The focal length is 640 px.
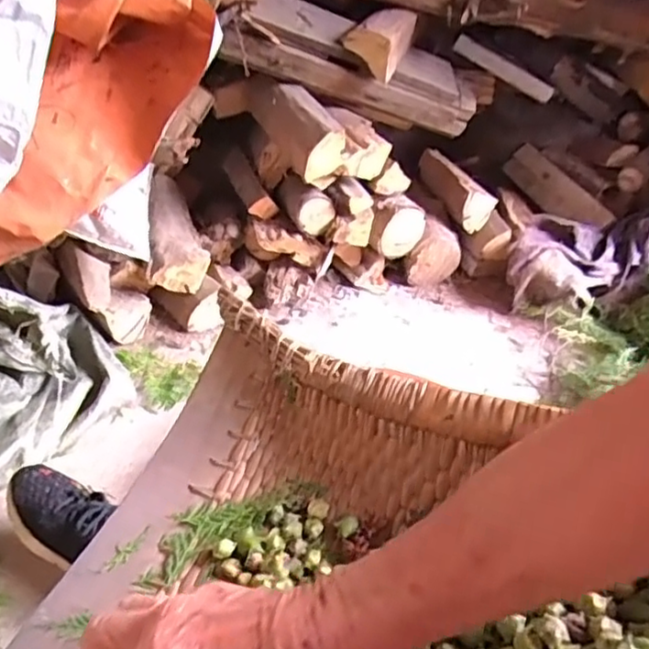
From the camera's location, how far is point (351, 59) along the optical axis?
107.5 centimetres

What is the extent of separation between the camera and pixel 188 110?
1.146 metres

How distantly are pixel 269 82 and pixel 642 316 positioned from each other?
78.2 centimetres

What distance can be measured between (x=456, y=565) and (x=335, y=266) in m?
0.976

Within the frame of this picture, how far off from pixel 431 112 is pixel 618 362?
1.848ft

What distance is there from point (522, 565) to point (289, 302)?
35.11 inches

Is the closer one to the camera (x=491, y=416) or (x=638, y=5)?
(x=491, y=416)

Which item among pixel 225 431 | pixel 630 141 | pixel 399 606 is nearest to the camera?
pixel 399 606

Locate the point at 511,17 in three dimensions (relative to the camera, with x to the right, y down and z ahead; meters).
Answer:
(0.326, -0.533, 1.108)

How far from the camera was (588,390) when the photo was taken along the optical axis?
1.005m

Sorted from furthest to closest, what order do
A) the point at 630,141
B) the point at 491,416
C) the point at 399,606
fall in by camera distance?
1. the point at 630,141
2. the point at 491,416
3. the point at 399,606

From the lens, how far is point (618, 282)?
1222 millimetres

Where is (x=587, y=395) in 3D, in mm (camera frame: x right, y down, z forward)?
(414, 112, 1005)

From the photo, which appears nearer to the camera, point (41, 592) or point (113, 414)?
point (41, 592)

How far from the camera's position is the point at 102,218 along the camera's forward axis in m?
0.903

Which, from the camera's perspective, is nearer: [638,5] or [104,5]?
[104,5]

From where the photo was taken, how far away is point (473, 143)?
136.0cm

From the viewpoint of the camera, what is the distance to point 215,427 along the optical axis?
481 millimetres

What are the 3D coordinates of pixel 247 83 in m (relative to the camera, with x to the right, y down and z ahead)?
(-0.134, -0.422, 1.118)

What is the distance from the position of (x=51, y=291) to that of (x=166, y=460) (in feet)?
2.209

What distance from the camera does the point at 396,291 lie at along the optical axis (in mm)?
1223

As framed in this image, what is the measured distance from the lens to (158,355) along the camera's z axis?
3.392 ft

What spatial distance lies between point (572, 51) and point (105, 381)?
1.202 metres
